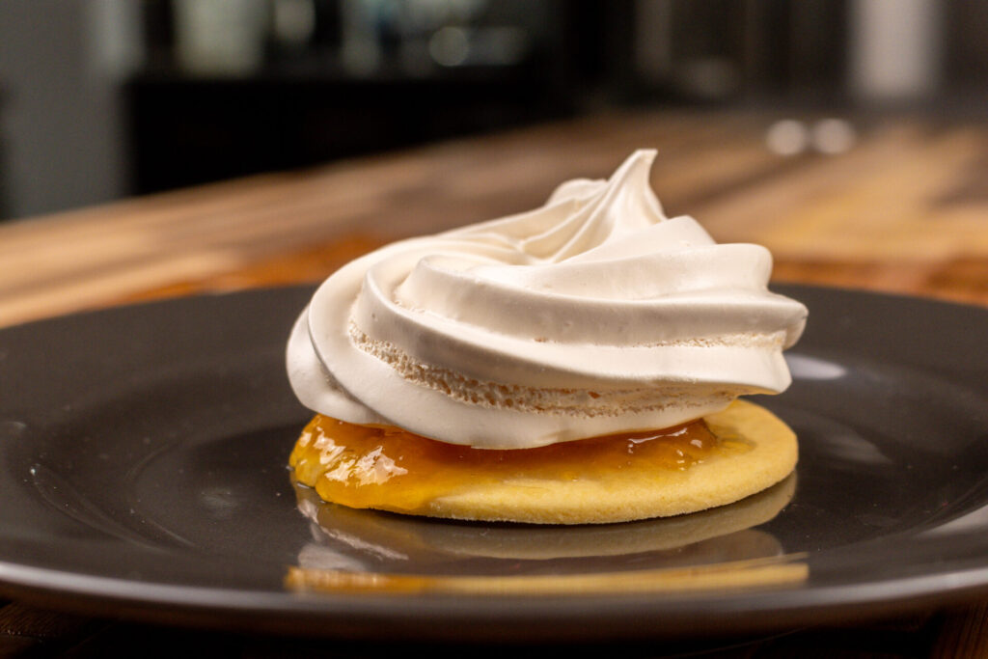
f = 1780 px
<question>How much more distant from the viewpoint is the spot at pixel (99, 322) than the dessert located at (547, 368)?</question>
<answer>6.6 centimetres</answer>
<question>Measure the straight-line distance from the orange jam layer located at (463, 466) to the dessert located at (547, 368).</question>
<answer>2.0 centimetres</answer>
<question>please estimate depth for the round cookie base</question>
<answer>24.2 centimetres</answer>
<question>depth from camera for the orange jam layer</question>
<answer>24.4 centimetres</answer>
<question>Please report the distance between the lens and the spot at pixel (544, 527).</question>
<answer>23.5 centimetres</answer>
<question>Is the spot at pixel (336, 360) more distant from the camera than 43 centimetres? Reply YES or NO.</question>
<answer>NO</answer>
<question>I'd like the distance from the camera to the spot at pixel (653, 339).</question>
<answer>24.3 centimetres</answer>
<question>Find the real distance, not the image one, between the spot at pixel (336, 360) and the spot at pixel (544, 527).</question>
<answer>4.1 centimetres</answer>
